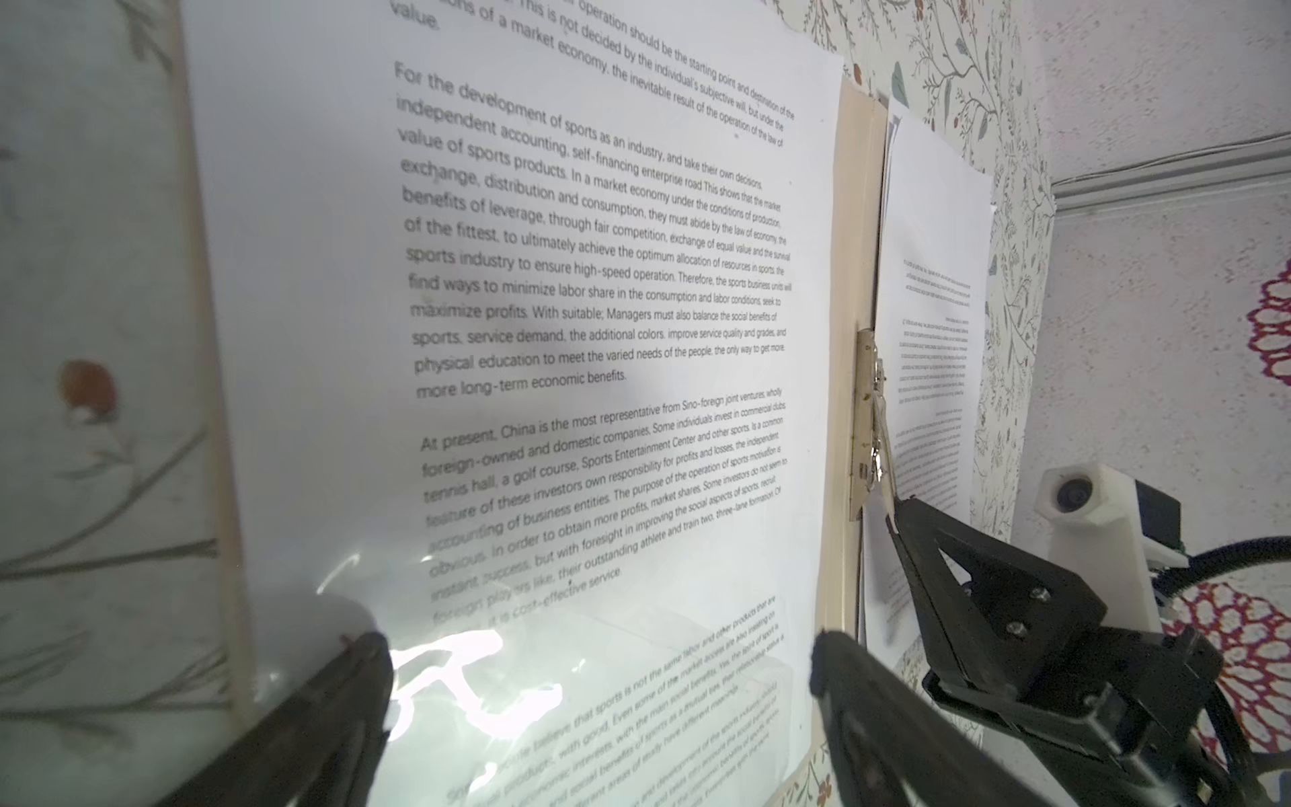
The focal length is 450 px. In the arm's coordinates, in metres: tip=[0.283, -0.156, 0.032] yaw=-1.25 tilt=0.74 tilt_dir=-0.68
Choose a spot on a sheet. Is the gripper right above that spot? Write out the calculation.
Sheet: pixel (518, 197)
Going straight down, the gripper lands at: (526, 593)
Offset right in the image ≈ -0.001 m
Offset up in the image ≈ 0.095 m
Image right, in the arm's axes = (cos(yaw), sin(yaw)) = (cos(-1.25), sin(-1.25)) = (0.315, -0.949)
Image up, in the arm's axes = (-sin(yaw), cos(yaw)) = (0.949, 0.315)
Move = offset right × image right + offset up × image up = -0.001 × (0.315, -0.949) + 0.095 × (0.949, 0.315) = (0.090, 0.031) m
Target = tip + move = (0.283, -0.156) + (0.090, 0.031) = (0.373, -0.125) m
Length of the move = √(0.090² + 0.031²) = 0.095 m
Lined up (within 0.02 m)? 0.095 ≥ 0.02, so no
